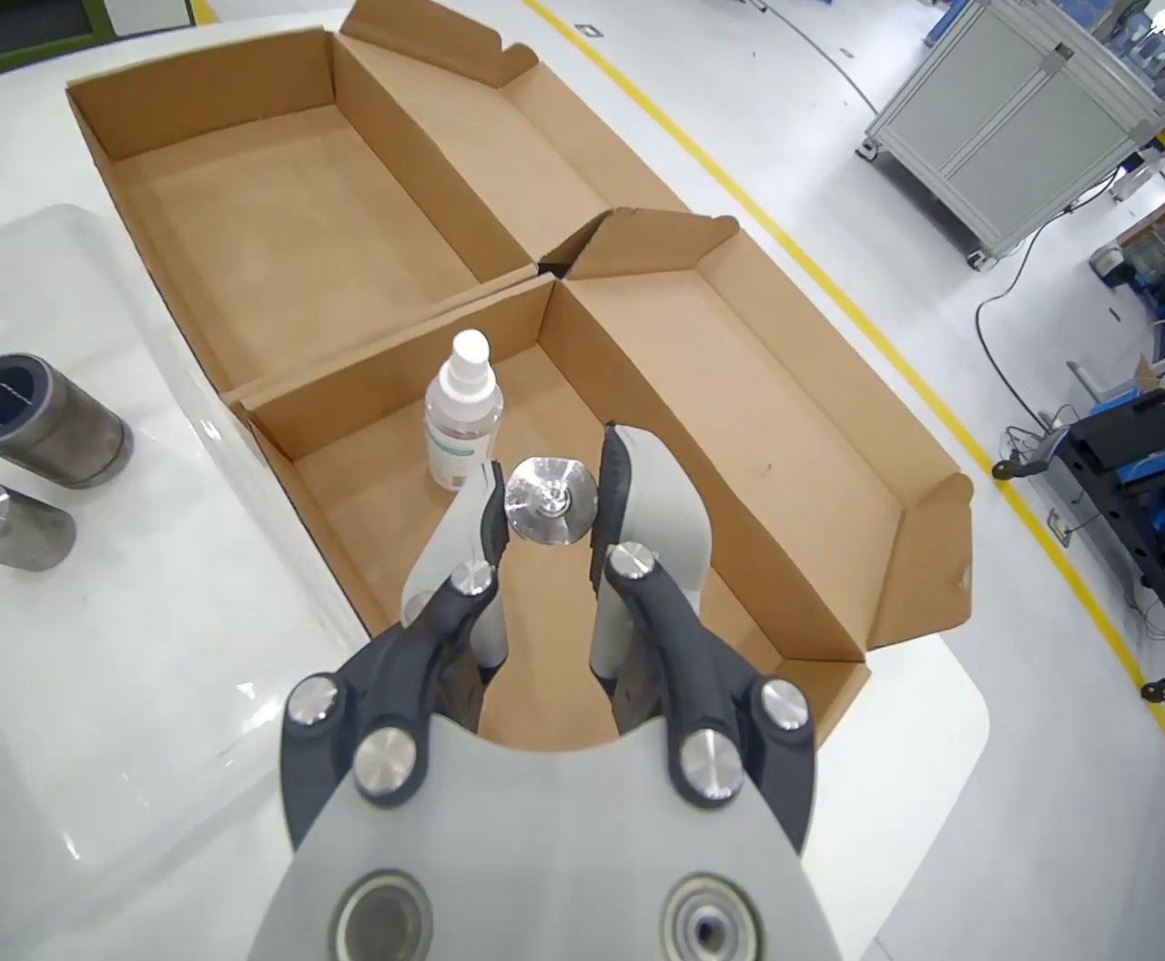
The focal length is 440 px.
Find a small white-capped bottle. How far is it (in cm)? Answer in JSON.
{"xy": [461, 421], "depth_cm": 21.0}
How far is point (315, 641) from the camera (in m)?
0.249
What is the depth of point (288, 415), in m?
0.242
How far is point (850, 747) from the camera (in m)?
0.294
